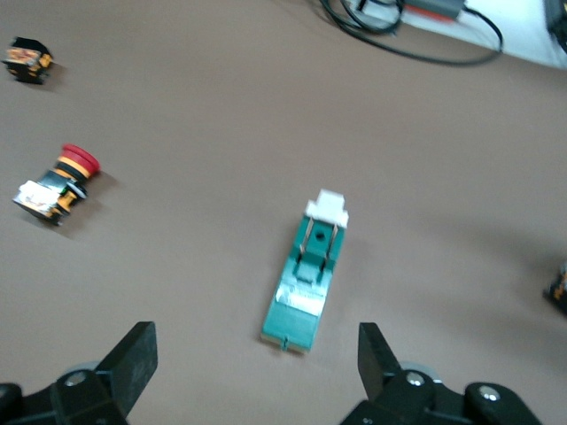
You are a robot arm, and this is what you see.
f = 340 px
As far as I can tell, the switch seen at 307,274 is 299 mm from the camera.
The distance separating the surface at 547,226 and the red push-button seen at 55,184 is roughly 519 mm.
In this image, the depth of the red push-button seen at 55,184 is roughly 322 mm.
